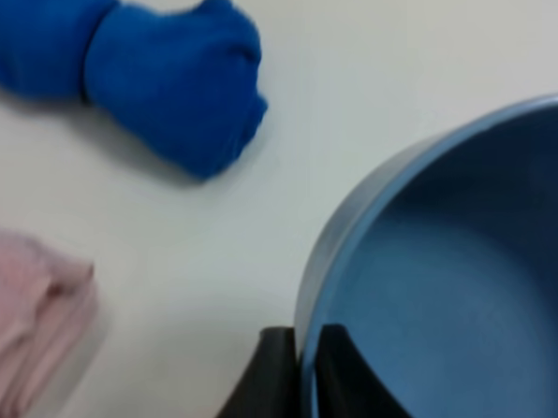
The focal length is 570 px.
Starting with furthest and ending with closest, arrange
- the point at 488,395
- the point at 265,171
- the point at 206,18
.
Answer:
the point at 265,171, the point at 206,18, the point at 488,395

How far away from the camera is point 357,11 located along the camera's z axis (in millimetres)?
354

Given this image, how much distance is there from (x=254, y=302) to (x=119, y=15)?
0.16 metres

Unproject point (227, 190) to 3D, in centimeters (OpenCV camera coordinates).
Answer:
(-2.9, -1.1, 32.0)

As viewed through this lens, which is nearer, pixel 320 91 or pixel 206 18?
pixel 206 18

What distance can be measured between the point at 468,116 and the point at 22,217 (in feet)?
0.84

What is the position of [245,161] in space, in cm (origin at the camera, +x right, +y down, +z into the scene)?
(-1.9, -2.7, 32.5)

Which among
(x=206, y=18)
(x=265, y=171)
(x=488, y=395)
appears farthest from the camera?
(x=265, y=171)

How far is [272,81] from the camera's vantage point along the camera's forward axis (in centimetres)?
34.0

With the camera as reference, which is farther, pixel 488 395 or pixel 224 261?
pixel 224 261

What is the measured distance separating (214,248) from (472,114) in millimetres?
168

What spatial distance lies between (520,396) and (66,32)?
0.25 meters

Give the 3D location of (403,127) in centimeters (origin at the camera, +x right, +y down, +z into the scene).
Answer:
(7.2, -4.7, 33.1)

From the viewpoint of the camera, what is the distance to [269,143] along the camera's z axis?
0.33 m

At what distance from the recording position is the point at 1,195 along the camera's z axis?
1.047 ft

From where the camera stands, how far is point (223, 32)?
27.6 centimetres

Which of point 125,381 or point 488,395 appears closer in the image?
point 488,395

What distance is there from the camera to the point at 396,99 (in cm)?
33.7

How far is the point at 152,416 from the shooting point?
0.29 metres

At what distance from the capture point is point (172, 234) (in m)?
0.31

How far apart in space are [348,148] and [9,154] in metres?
0.19

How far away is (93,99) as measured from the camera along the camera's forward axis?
0.973 ft

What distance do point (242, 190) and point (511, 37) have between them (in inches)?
7.50
